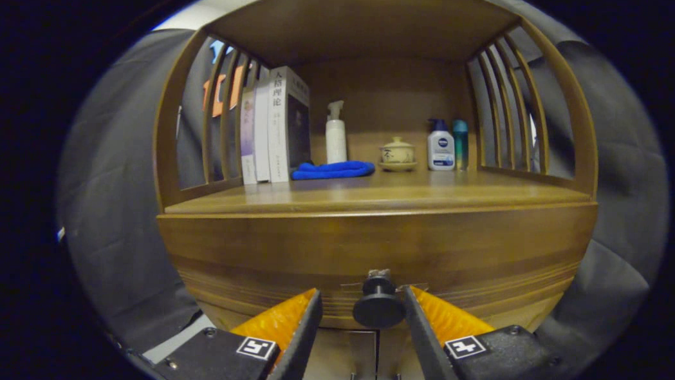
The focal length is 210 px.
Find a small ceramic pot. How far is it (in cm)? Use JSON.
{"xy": [398, 151], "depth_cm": 39.7}
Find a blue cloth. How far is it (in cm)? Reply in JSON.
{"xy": [349, 169], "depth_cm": 35.2}
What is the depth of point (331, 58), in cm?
39.5
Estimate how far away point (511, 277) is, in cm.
15.1
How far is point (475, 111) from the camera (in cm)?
41.5
